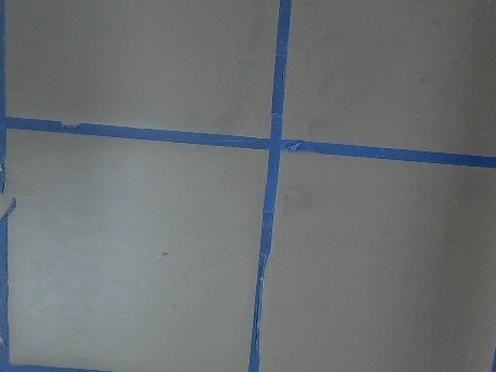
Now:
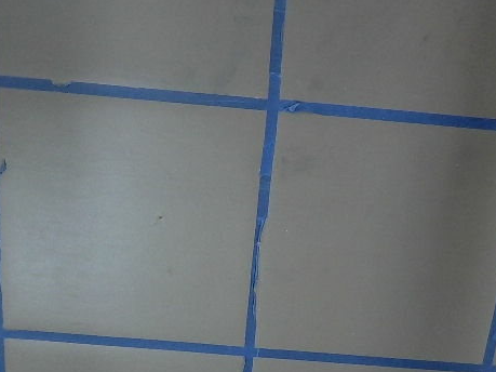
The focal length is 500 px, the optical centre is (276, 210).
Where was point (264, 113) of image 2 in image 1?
[266, 152]
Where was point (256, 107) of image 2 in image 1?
[259, 147]
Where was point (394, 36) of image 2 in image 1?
[393, 78]
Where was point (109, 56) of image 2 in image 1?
[117, 99]
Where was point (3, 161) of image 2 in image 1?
[13, 200]
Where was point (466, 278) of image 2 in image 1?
[467, 313]
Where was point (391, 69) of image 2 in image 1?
[390, 110]
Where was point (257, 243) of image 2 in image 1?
[260, 279]
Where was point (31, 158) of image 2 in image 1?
[40, 196]
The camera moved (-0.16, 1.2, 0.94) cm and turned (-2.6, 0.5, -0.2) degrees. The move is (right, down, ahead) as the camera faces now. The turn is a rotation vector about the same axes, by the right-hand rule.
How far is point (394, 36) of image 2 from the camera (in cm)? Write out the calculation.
Match in image 1: (393, 78)
Lens distortion: small
Without the rotation = (393, 78) rotated by (2.6, -0.5, 0.2) degrees = (390, 54)
Shift in y = 54 − 36 = 18 px
Pixels from centre = 54 − 210 = -156 px
Depth = (focal length × move down − pixels from centre × move ahead) ÷ shift = (500 × 1.2 − (-156) × 0.94) ÷ 18 = (600 − (-146.64)) ÷ 18 = 746.64 ÷ 18 = 41.5 cm
